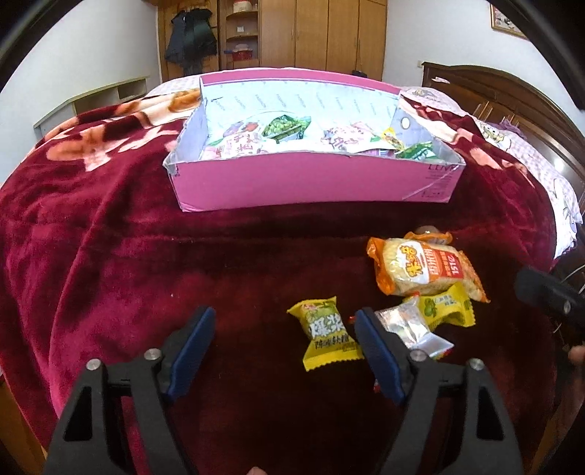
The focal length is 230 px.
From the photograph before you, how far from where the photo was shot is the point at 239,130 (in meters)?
0.235

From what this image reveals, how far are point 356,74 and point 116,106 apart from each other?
2863 millimetres

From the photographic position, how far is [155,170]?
0.192 metres

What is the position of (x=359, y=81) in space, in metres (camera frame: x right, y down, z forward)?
(0.102, -0.223, 0.223)

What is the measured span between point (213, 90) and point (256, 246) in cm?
21.4

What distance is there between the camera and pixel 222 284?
14.2 centimetres

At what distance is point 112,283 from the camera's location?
0.417 ft

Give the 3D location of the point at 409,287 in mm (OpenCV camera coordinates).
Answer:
(81, 24, 125)

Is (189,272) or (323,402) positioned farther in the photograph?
(189,272)

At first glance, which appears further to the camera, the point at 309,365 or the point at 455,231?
the point at 455,231

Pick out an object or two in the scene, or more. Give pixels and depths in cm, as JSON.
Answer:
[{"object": "dark red blanket", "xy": [110, 256], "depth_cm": 13.7}, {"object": "orange noodle packet", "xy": [424, 269], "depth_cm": 12.8}, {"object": "pink box", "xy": [314, 183], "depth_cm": 16.3}, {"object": "silver packet", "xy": [413, 325], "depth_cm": 9.8}, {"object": "yellow packet", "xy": [325, 333], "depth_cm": 11.3}]

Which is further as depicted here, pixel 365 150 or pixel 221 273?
pixel 365 150

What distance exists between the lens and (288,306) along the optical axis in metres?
0.136

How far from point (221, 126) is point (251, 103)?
0.166 feet

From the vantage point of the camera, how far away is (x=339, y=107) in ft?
0.844

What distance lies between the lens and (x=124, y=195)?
0.163m

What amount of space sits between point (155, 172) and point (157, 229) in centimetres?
7.6

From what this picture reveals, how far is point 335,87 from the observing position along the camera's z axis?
0.232 metres
